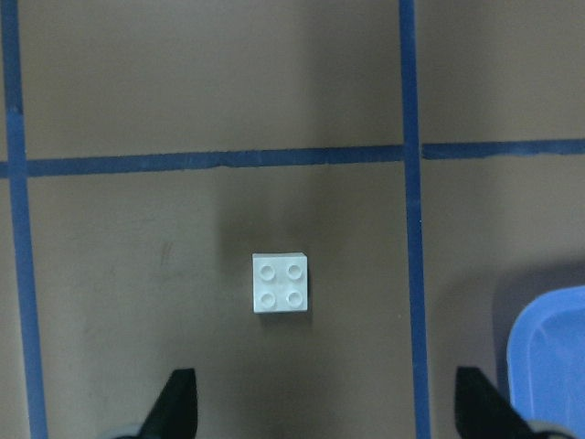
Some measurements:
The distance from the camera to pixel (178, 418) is 0.123 m.
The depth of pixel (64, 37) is 0.231 m.
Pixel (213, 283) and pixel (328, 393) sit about 0.093 m from each other.
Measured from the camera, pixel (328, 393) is 0.248 m away.
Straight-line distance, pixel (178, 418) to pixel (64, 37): 0.213 m.
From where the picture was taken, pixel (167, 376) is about 0.239 m away.
